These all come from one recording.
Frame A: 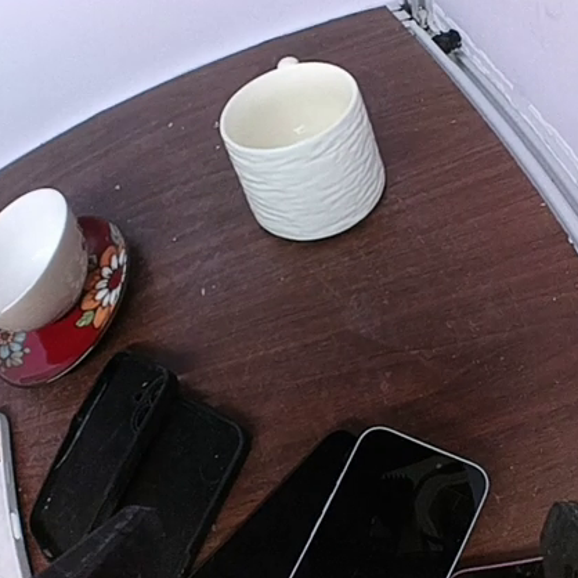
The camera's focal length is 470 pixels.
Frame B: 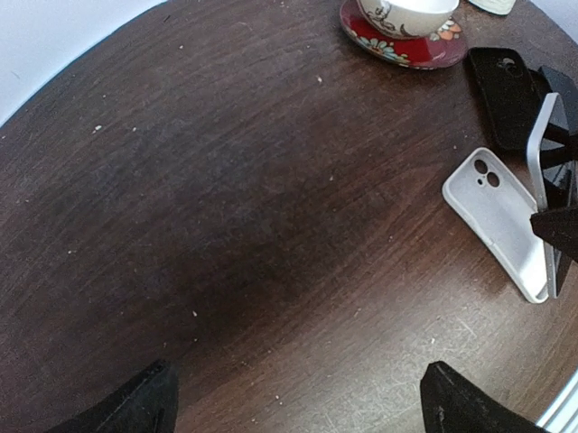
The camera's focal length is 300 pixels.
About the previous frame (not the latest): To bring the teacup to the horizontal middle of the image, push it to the right.
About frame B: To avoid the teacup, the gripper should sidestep left.
